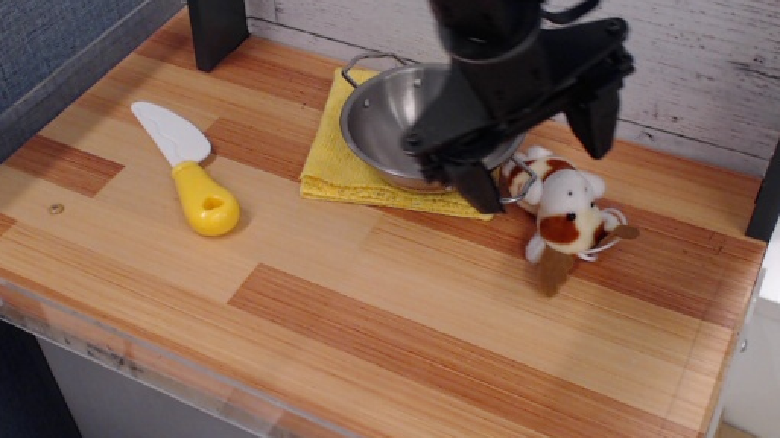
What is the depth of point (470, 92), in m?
0.386
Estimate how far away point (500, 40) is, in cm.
33.4
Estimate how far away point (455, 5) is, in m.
0.327
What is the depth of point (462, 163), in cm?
38.9
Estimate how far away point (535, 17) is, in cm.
33.6
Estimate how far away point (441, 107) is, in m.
0.387
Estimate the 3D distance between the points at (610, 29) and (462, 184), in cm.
8.8
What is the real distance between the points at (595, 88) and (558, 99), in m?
0.016
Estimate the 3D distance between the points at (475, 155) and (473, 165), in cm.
0.5
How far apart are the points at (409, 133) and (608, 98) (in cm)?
8.5
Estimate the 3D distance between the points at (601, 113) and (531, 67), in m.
0.053
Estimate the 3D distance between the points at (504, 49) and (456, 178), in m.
0.074
